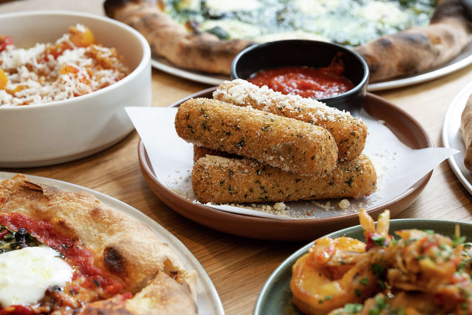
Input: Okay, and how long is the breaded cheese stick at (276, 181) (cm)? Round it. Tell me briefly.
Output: 10 cm end to end.
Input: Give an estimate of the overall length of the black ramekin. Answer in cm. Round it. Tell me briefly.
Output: Approximately 9 cm.
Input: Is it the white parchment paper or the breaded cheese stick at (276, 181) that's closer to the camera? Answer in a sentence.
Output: The breaded cheese stick is nearer the lens.
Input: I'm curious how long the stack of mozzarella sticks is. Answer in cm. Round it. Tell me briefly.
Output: Maybe 11 cm.
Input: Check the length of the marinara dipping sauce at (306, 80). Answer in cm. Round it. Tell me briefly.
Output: Somewhere around 7 cm.
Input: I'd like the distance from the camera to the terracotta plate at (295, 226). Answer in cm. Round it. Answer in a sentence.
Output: The camera is 35 cm from the terracotta plate at (295, 226).
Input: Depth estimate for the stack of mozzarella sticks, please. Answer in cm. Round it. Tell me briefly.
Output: 36 cm from the camera.
